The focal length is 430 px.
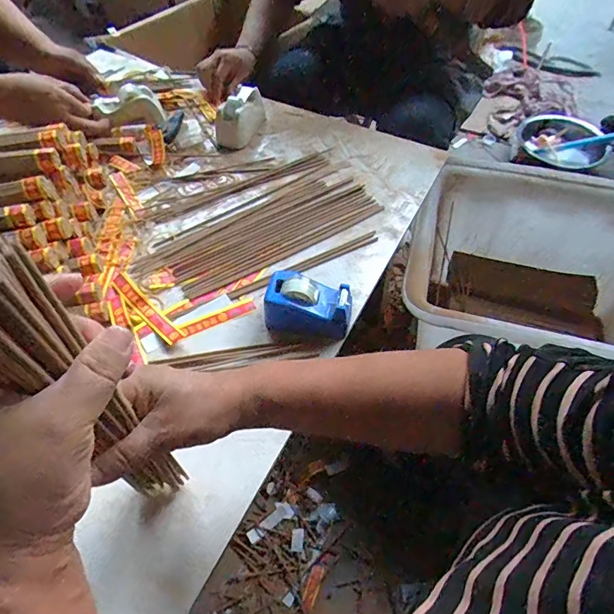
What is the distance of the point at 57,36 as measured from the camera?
6.676 ft

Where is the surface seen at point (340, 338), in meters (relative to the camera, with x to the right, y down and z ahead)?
(0.038, 0.036, 0.495)

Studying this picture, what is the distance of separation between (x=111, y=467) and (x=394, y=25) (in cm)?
89.8

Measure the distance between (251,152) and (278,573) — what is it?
0.719 m

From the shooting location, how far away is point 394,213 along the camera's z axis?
642 millimetres

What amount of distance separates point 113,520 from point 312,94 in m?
1.041

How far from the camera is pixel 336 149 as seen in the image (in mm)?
730

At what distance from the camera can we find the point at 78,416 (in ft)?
0.614

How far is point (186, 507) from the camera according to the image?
1.308ft

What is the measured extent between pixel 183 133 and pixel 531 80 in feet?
5.079

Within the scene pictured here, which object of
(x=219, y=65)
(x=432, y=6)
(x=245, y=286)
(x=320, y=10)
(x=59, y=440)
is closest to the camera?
(x=59, y=440)

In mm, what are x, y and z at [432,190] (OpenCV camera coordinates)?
(252, -233, 865)

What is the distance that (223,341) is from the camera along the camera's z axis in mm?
506

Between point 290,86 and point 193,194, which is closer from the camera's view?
point 193,194

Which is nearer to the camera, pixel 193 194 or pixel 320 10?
pixel 193 194

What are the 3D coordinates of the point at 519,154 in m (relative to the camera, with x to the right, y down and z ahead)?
(0.681, -0.491, 1.391)

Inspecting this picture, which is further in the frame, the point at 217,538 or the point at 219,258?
the point at 219,258

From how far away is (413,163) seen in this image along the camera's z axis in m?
0.706

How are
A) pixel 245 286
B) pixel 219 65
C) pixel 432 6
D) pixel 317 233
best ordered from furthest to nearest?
pixel 219 65 → pixel 432 6 → pixel 317 233 → pixel 245 286

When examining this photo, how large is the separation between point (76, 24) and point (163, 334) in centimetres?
215.1

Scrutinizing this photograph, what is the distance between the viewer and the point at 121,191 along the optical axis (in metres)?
0.658

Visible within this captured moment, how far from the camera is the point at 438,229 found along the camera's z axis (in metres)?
0.929

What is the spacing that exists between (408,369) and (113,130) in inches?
25.37
